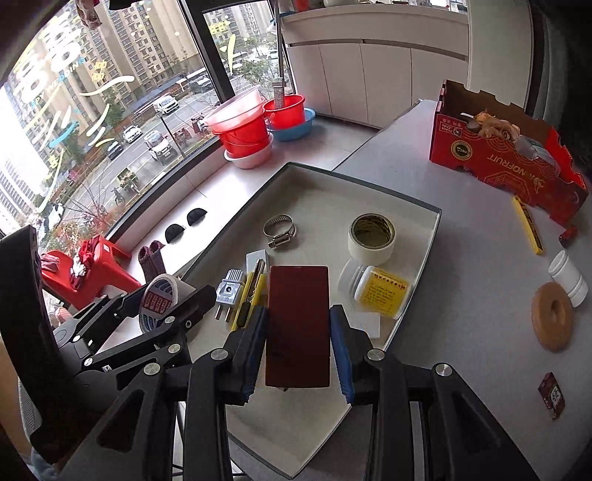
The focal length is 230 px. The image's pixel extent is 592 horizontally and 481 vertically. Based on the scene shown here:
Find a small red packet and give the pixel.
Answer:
(552, 394)

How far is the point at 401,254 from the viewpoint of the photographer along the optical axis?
0.726 ft

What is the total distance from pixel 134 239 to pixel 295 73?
1541 millimetres

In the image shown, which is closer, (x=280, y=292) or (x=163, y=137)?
(x=280, y=292)

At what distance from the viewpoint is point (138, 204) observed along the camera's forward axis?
1.126m

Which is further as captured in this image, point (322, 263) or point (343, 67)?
point (343, 67)

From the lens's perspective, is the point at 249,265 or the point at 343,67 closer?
the point at 249,265

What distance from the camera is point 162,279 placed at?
15.2 centimetres

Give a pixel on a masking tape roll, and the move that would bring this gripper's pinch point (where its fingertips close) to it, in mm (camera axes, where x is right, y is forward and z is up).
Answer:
(372, 239), offset (78, 107, 51)

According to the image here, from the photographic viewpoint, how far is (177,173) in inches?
47.39

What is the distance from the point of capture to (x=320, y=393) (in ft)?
0.551

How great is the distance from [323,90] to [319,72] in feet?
0.451

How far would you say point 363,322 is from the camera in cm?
18.3

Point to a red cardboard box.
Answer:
(507,163)

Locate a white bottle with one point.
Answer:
(568, 274)

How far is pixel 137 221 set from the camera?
3.758 ft

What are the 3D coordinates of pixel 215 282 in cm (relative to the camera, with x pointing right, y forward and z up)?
(-9.6, 24.9, -3.4)

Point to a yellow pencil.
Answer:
(527, 224)

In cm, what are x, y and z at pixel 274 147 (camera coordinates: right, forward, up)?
(-15.9, 137.5, 68.8)

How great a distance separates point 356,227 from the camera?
221 mm

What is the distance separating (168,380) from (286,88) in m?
1.836

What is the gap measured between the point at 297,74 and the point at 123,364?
1.718m

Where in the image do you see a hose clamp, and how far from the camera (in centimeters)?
(280, 229), 26.3 centimeters
